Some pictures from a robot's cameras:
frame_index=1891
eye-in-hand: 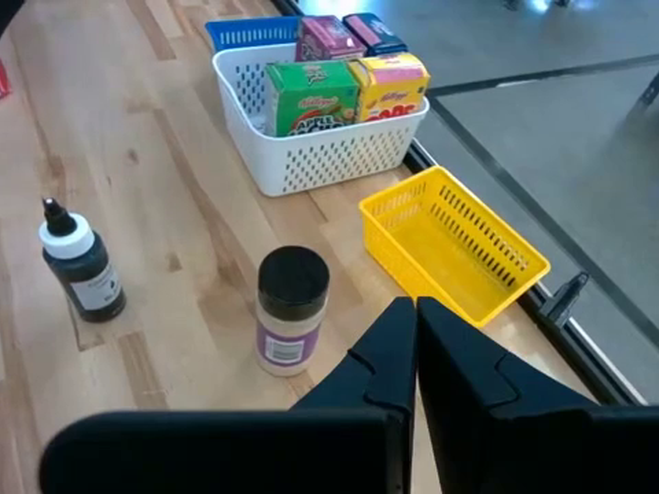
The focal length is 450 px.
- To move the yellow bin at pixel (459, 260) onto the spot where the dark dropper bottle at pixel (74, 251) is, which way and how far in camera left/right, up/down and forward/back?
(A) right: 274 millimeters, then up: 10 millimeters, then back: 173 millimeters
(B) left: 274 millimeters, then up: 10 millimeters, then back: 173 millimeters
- B
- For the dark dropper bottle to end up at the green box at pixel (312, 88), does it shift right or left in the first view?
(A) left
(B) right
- B
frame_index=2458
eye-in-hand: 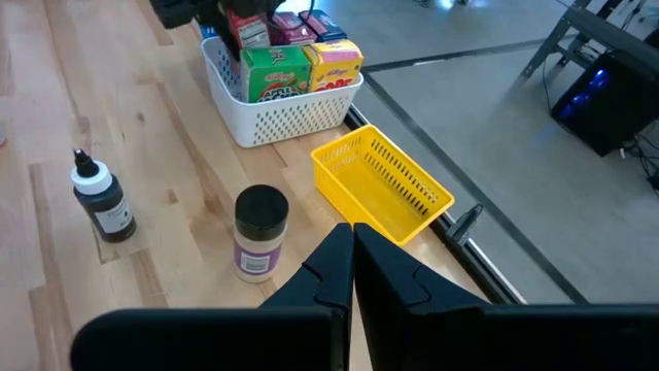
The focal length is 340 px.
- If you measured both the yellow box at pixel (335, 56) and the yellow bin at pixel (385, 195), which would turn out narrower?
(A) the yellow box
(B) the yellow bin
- A
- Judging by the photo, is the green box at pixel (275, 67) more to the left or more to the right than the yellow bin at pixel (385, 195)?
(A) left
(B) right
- A
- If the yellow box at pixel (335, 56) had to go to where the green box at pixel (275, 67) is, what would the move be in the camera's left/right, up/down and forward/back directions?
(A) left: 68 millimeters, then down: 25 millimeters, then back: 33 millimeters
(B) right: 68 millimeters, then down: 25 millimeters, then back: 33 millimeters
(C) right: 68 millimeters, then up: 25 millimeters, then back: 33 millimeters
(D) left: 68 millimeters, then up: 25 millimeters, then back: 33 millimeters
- A
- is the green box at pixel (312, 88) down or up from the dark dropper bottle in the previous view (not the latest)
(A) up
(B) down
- A
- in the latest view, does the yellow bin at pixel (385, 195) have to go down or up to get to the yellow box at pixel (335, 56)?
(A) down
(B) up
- B
